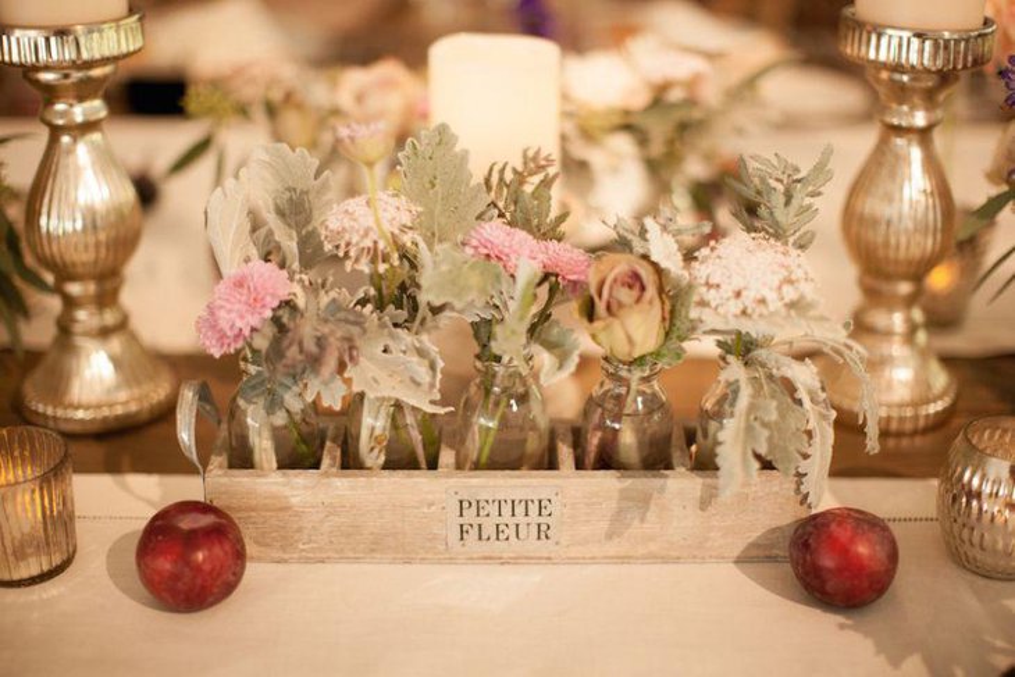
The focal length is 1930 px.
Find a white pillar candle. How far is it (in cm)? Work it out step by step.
Location: (497, 95)
Opposite edges: (437, 41), (559, 153)
Size in pixels = √((559 - 437)² + (153 - 41)²) = 166 px
True size ≈ 10.6 cm
Depth = focal length × true size / size in pixels = 1930 × 10.6 / 166 = 123.2 cm
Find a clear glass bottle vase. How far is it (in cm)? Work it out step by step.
Location: (627, 421)
Opposite edges: (623, 469), (631, 367)
Size in pixels = √((631 - 623)² + (469 - 367)²) = 102 px
True size ≈ 5.8 cm
Depth = focal length × true size / size in pixels = 1930 × 5.8 / 102 = 109.7 cm
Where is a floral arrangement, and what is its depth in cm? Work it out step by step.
Location: (515, 306)
Opposite edges: (220, 267), (859, 351)
Size in pixels = √((859 - 220)² + (351 - 267)²) = 644 px
True size ≈ 35.1 cm
Depth = focal length × true size / size in pixels = 1930 × 35.1 / 644 = 105.2 cm
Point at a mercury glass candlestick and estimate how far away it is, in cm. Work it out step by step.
Location: (901, 216)
Opposite edges: (889, 433), (914, 32)
Size in pixels = √((914 - 889)² + (433 - 32)²) = 402 px
True size ≈ 26.2 cm
Depth = focal length × true size / size in pixels = 1930 × 26.2 / 402 = 125.8 cm
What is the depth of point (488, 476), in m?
1.074
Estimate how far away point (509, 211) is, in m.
1.096
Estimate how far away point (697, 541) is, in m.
1.100
